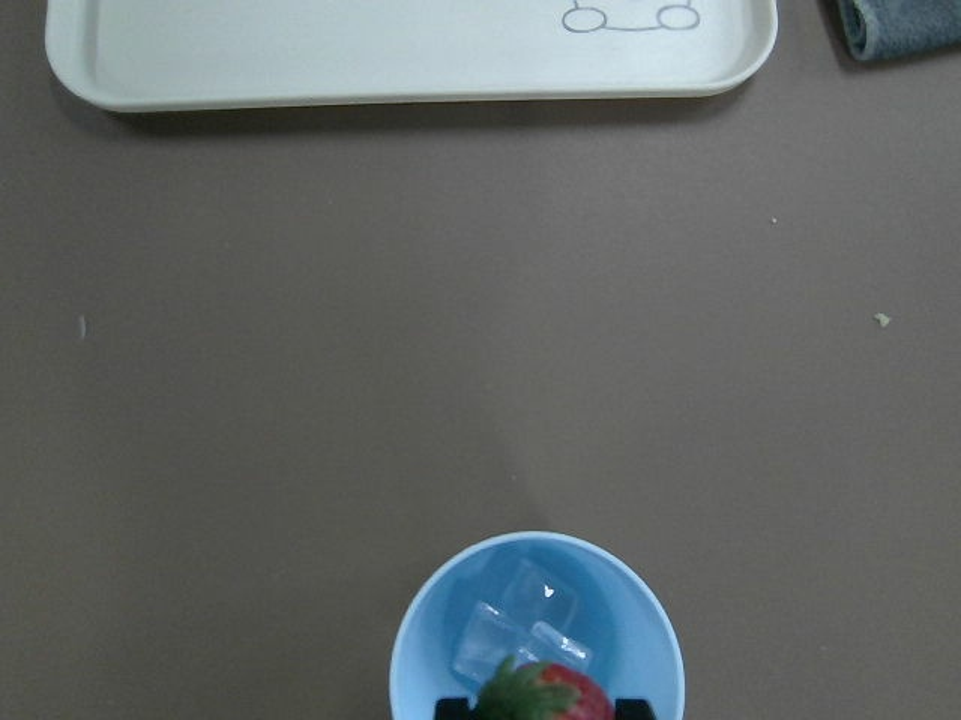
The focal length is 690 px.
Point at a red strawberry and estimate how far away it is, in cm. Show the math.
Position in the image: (538, 690)
Endpoints: (482, 688), (599, 688)
Size in the image = 599 - 482 = 117 px
Real size ≈ 2.7 cm
Distance = focal length · real size / size in the image = 690 · 2.7 / 117 = 15.9 cm
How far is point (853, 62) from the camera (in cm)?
30.1
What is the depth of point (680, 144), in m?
0.294
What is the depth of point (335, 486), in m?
0.269
